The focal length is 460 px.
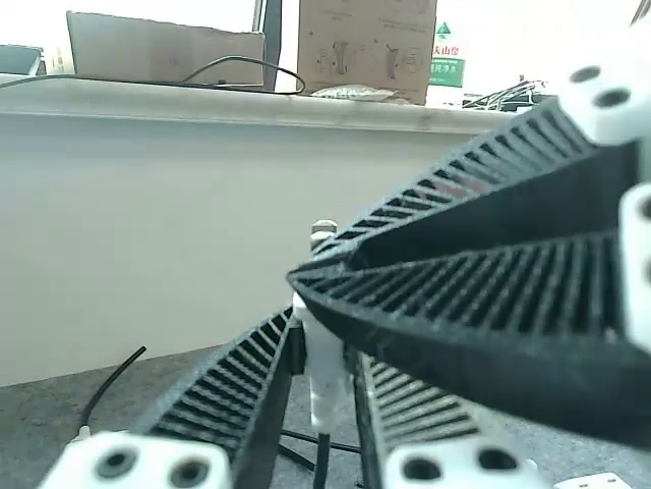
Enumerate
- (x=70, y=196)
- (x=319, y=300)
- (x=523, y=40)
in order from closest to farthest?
(x=319, y=300), (x=70, y=196), (x=523, y=40)

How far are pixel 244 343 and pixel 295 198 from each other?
40.2 centimetres

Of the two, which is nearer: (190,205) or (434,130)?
(190,205)

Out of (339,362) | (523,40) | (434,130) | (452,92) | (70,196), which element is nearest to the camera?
(339,362)

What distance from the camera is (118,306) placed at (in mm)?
452

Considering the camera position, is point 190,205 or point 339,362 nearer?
point 339,362

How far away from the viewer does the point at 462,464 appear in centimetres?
7.0

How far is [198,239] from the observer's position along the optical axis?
470 mm

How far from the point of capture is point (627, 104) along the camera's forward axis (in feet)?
0.28

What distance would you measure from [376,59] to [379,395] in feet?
1.83

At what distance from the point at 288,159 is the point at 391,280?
409 millimetres

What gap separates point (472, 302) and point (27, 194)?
0.42m

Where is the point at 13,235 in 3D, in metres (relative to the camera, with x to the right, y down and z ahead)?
(-0.265, -0.008, 0.391)

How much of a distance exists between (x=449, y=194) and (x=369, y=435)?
5.5cm

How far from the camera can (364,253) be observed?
11.0 centimetres

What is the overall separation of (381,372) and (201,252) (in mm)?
404

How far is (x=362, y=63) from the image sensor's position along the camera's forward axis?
1.879ft

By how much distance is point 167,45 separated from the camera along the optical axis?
1.376ft

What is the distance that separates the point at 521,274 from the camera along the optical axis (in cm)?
7.8

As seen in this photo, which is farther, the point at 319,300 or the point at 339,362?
the point at 339,362

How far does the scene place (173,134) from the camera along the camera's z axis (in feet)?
1.39

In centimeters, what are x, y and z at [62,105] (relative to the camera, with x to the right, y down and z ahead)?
(-20.0, -10.6, 35.1)

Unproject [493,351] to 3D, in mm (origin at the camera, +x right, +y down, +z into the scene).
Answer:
(25, 16, 69)
